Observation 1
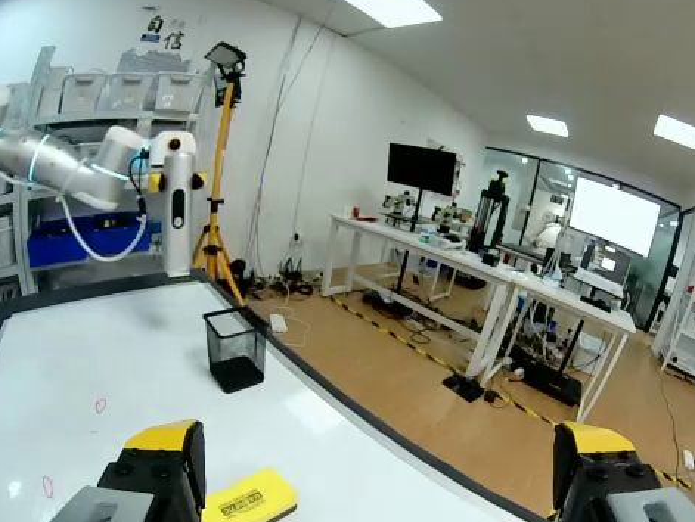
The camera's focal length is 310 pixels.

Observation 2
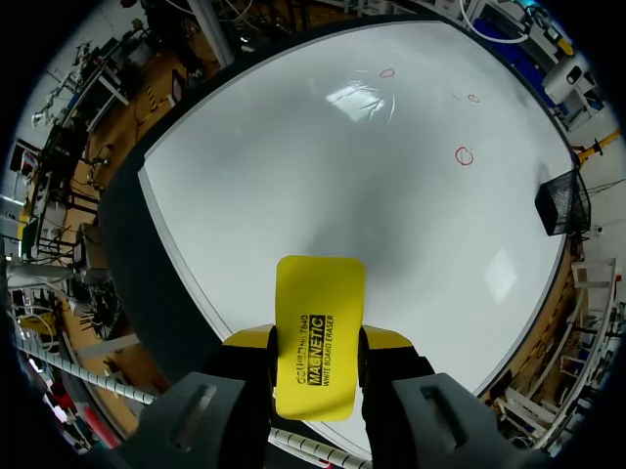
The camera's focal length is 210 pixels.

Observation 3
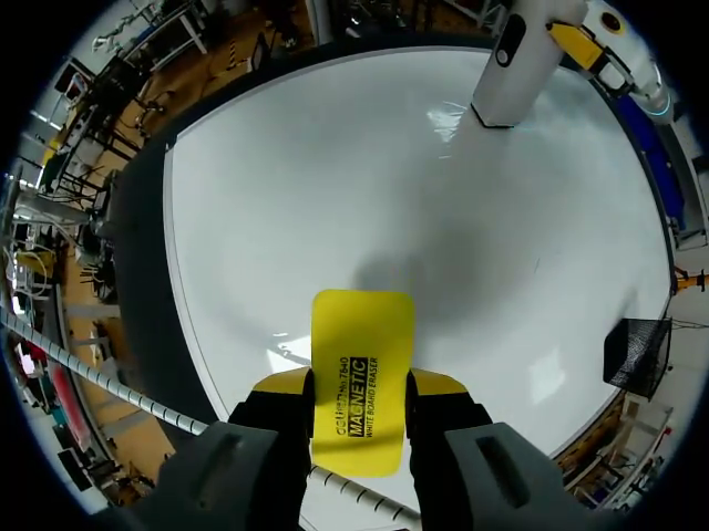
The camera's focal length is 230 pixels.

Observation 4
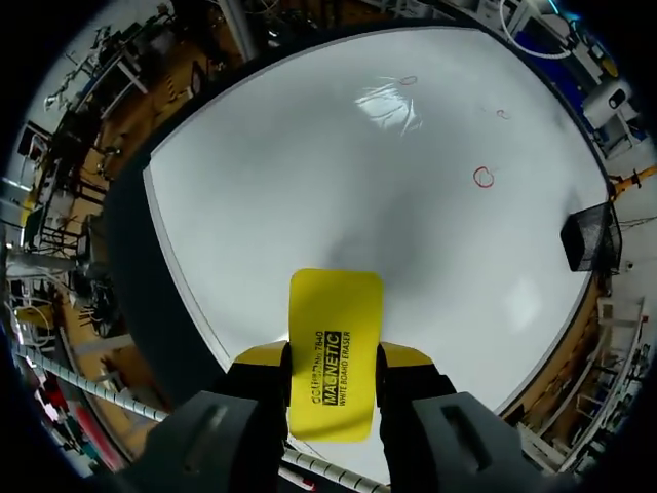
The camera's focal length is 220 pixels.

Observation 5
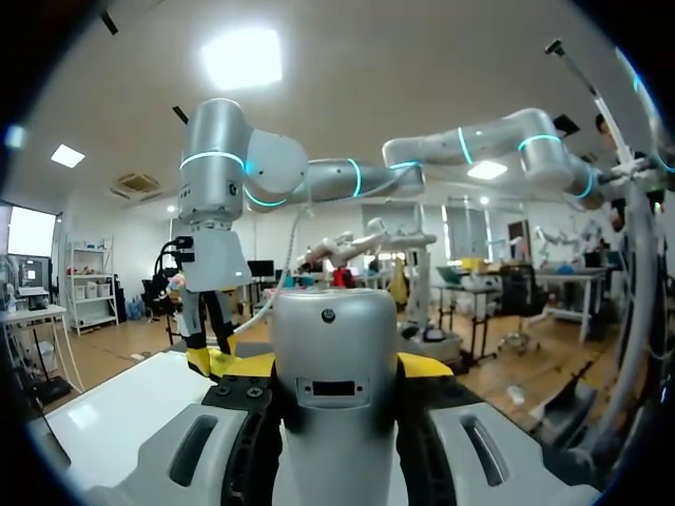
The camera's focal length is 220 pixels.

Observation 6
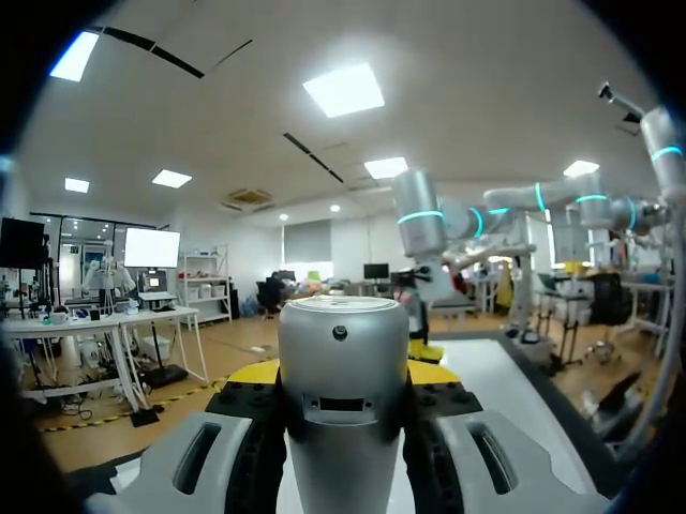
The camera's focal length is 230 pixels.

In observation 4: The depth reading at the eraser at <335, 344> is 10 cm.
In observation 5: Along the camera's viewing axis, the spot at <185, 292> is 24 cm out.
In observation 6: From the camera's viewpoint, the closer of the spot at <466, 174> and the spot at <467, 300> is the spot at <467, 300>.
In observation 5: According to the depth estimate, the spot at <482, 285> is 184 cm from the camera.
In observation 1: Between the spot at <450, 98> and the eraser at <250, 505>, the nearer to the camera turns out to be the eraser at <250, 505>.
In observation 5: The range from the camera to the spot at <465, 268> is 434 cm.
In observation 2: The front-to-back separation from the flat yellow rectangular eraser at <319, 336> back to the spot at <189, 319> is 9 cm.
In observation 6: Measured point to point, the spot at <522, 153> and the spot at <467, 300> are 256 cm apart.
